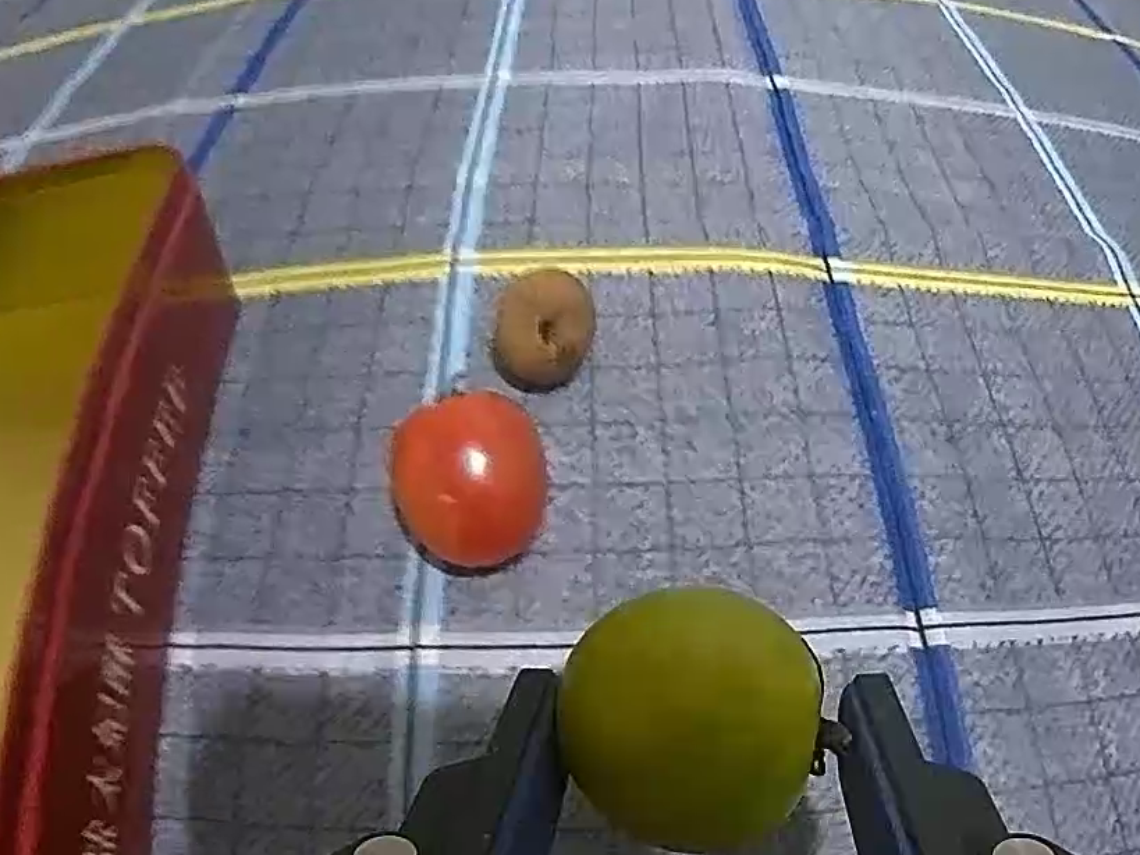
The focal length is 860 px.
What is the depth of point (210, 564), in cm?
16.5
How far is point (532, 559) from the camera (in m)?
0.175
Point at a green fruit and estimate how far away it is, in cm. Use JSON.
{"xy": [692, 694], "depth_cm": 9.9}
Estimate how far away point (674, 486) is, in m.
0.188
